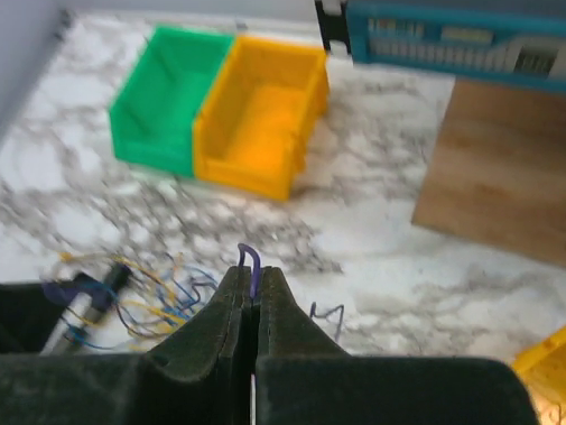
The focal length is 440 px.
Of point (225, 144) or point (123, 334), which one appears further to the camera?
point (225, 144)

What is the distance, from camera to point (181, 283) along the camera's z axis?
0.51 m

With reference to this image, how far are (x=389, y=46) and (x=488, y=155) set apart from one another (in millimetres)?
299

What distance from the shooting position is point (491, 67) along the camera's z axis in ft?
0.77

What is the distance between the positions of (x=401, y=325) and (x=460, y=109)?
0.867 ft

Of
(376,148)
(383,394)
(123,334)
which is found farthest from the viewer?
(376,148)

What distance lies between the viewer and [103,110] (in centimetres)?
64.8

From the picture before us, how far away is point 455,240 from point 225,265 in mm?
257

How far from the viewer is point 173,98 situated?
0.62 m

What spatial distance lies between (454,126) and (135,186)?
407 mm

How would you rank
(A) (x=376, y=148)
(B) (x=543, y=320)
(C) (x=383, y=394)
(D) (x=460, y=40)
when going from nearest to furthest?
(C) (x=383, y=394) → (D) (x=460, y=40) → (B) (x=543, y=320) → (A) (x=376, y=148)

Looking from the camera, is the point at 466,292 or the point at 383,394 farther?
the point at 466,292

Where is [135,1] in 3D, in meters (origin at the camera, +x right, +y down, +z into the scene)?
(-0.242, -0.344, 0.713)

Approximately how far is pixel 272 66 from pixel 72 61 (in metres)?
0.36

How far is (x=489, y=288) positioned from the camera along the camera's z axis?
0.45m

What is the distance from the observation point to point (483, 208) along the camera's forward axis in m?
0.47

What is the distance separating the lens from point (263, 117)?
583mm

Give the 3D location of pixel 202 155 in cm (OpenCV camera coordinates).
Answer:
(-9.4, -6.7, 51.4)

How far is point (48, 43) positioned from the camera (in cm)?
77.2

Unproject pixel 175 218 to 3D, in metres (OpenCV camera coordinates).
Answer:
(-0.135, 0.007, 0.550)

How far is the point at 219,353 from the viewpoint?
76 mm

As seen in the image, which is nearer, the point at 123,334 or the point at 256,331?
the point at 256,331

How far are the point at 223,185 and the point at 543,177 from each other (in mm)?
363
